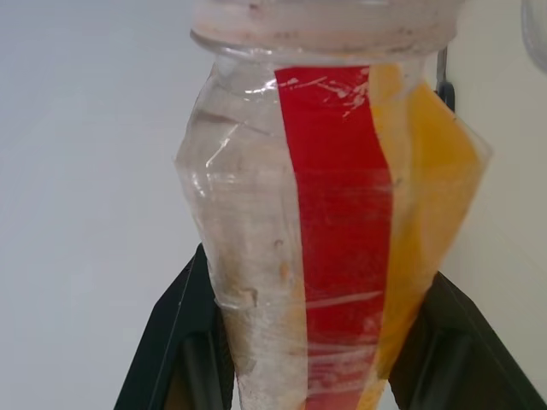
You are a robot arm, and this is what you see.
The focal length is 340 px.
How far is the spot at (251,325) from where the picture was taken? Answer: 64 millimetres
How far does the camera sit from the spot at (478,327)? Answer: 64 millimetres
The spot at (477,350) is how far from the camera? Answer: 61 millimetres
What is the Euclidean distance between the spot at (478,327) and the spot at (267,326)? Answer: 41 millimetres
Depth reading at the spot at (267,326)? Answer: 64 millimetres
